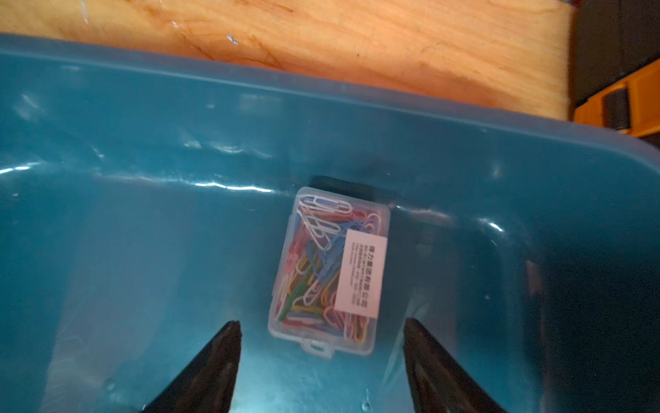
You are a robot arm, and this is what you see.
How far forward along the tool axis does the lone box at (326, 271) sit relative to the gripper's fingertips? 2.4 centimeters
